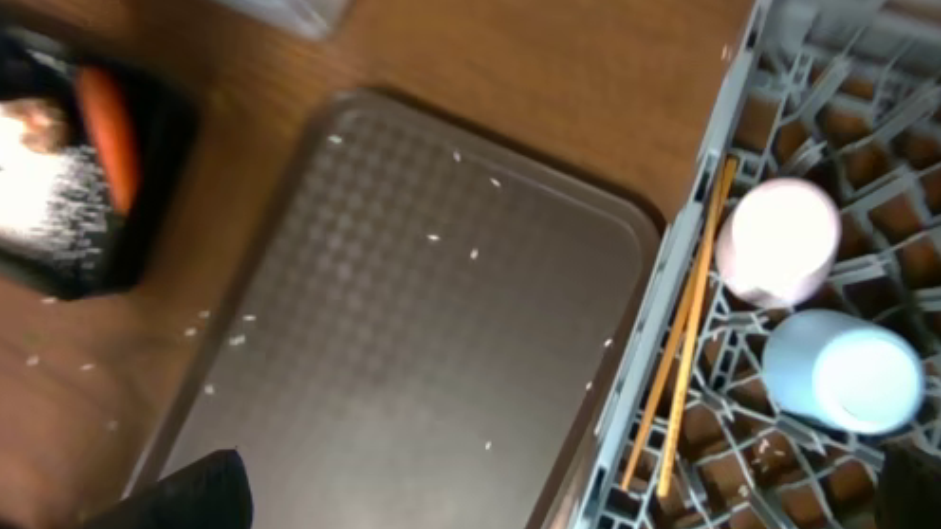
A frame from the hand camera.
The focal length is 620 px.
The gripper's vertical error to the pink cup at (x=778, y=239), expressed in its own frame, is 5.4 centimeters down.
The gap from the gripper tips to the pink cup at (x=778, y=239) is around 28.0 centimeters.
